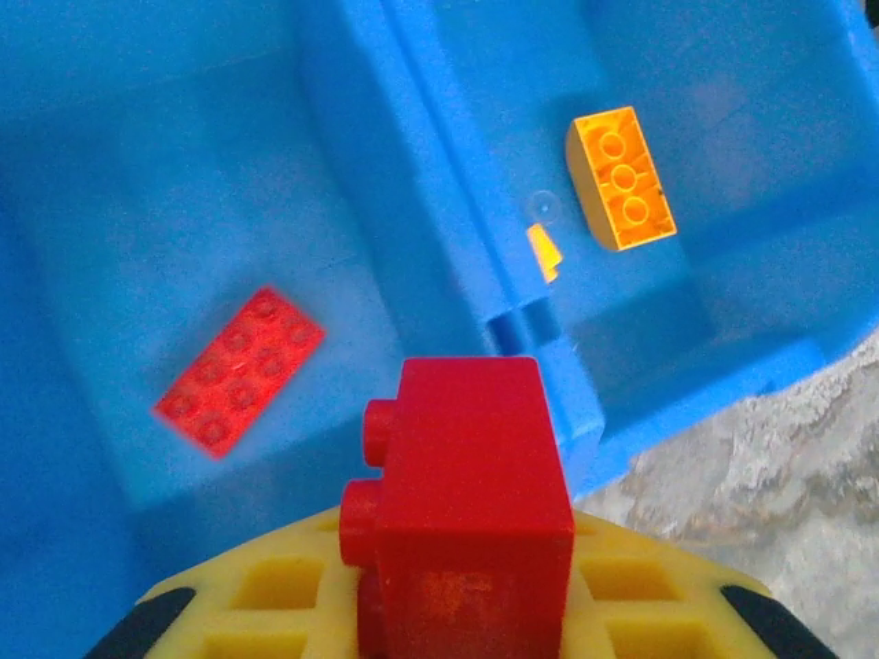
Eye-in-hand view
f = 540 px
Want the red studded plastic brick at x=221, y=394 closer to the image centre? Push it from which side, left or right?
left
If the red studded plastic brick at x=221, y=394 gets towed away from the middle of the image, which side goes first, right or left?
left
